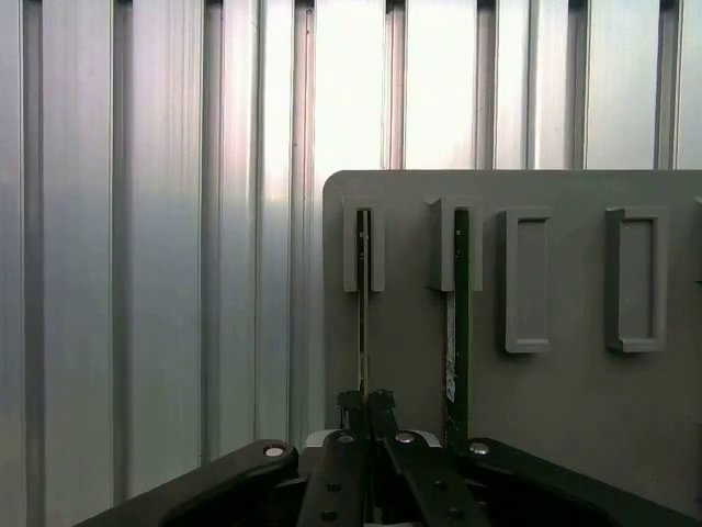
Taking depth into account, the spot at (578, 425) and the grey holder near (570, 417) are 0.5 cm apart.
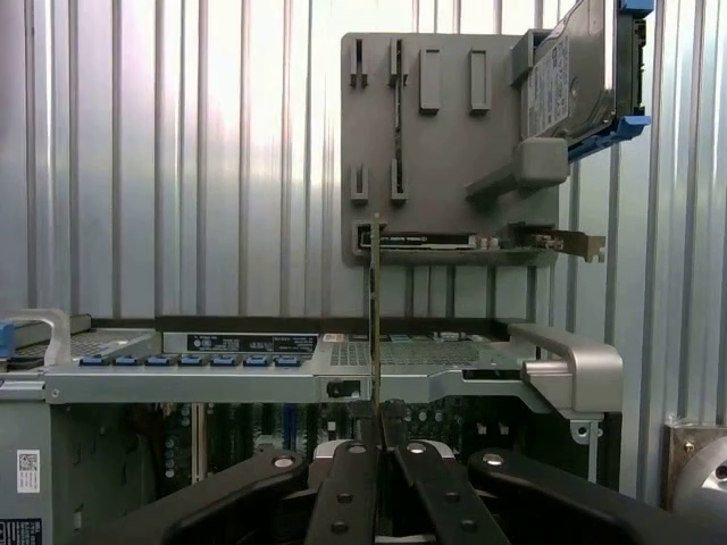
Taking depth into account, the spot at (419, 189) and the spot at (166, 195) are 23.6 cm apart.
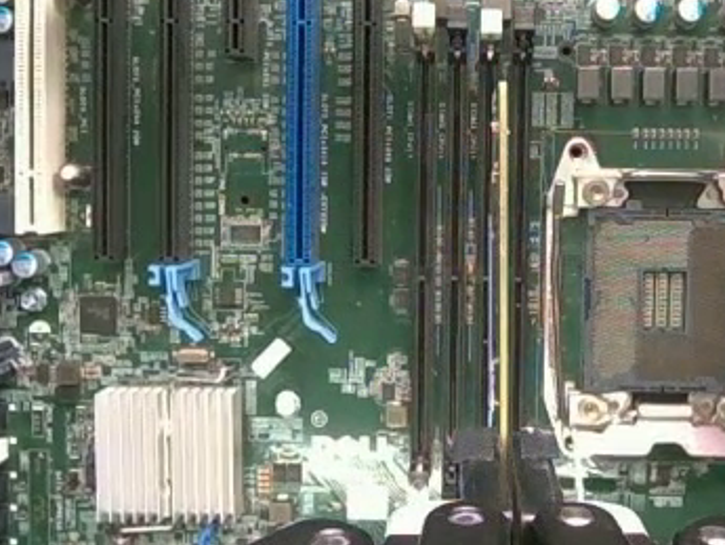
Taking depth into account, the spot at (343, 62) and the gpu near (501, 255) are 7.9 cm apart.
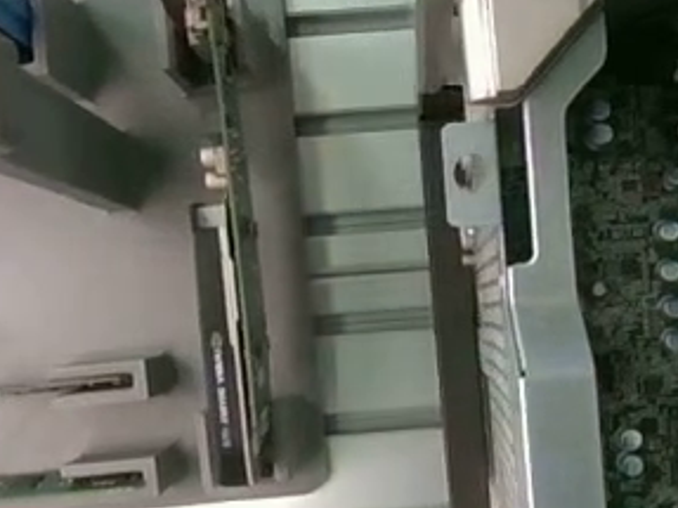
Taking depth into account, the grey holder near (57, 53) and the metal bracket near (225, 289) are 11.9 cm apart.
